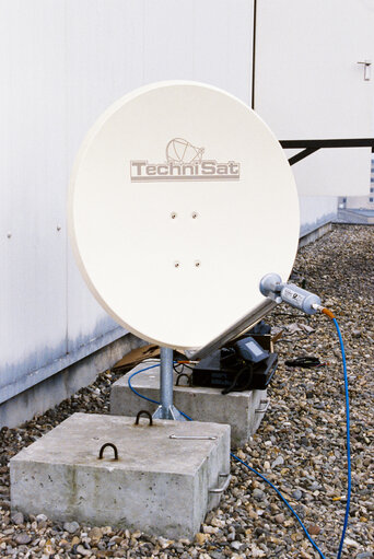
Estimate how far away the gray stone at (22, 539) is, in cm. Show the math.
Endpoints: (14, 538), (31, 538)
Actual size ≈ 5.9 cm
Size in the image = 31 - 14 = 17 px
Focal length ≈ 730 px
Depth = focal length · actual size / size in the image = 730 · 5.9 / 17 = 253.4 cm
